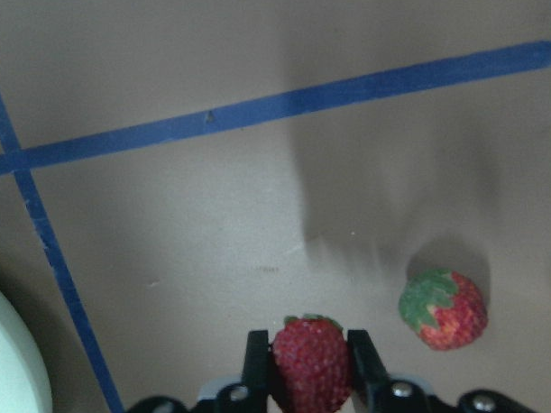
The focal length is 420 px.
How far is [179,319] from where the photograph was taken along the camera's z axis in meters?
0.213

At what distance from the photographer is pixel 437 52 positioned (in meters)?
0.152

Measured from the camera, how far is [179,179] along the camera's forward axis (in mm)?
187

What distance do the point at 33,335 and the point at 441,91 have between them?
241mm

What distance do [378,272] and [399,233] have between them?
2.1cm

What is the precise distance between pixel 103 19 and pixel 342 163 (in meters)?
0.113

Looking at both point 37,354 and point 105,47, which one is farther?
point 37,354

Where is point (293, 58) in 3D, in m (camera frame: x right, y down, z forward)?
(0.007, -0.057, 0.161)

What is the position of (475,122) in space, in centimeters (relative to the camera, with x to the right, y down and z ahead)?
(7.5, -3.2, 15.8)

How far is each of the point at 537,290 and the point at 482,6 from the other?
0.116 metres

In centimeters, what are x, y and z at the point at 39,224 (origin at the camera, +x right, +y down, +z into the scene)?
(-11.7, 0.9, 20.8)

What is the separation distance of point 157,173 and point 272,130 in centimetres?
5.7

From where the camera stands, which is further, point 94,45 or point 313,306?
point 313,306

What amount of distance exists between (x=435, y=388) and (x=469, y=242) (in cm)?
7.7

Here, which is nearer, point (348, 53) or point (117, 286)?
point (348, 53)

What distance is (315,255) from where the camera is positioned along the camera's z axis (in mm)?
188

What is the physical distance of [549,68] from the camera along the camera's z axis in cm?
14.8

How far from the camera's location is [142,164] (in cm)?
18.7

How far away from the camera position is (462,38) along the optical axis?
5.87 inches

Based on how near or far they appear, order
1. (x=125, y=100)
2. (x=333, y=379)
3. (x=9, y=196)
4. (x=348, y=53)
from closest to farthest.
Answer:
(x=333, y=379) < (x=348, y=53) < (x=125, y=100) < (x=9, y=196)

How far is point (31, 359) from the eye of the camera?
0.209 meters

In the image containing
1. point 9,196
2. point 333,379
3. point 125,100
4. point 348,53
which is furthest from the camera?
point 9,196

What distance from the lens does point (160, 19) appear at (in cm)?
16.5
